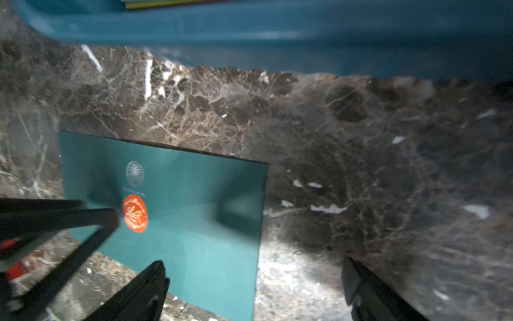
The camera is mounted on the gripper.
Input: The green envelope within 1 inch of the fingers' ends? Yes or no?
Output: No
